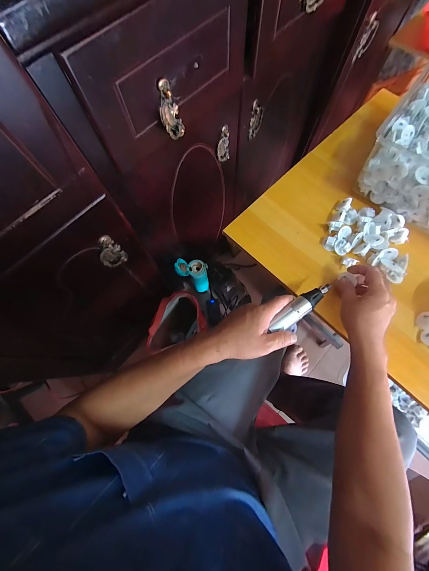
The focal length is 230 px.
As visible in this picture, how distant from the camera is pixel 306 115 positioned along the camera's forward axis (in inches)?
27.40

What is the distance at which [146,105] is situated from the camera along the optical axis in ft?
1.053

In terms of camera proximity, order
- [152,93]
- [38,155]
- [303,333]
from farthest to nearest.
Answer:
[303,333] > [152,93] > [38,155]

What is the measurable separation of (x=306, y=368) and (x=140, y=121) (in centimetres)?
86.2

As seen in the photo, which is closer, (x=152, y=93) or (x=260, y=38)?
(x=152, y=93)

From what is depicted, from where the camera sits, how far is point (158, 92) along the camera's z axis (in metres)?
0.321

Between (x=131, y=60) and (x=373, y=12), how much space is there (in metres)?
0.621

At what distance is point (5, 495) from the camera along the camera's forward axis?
19.2 cm

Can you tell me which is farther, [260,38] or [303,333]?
[303,333]

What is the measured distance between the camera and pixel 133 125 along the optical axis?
0.326 meters

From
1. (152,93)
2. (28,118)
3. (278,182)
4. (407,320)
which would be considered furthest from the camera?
(278,182)

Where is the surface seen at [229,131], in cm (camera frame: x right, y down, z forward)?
(3.3, -33.5, 51.2)

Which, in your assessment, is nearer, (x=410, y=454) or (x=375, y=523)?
(x=375, y=523)

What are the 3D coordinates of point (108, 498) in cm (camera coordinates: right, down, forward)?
(-10.4, 20.9, 23.1)

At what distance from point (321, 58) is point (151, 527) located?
89.7 centimetres

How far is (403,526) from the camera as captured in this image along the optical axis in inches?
10.24

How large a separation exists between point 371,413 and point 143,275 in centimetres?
53.4

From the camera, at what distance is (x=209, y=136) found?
1.545 feet

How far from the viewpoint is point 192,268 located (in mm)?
796

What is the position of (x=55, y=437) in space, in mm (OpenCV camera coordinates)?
(-181, 173, 268)

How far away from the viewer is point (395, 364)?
0.439 m

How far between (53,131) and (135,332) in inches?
26.33

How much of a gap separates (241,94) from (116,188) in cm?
31.1
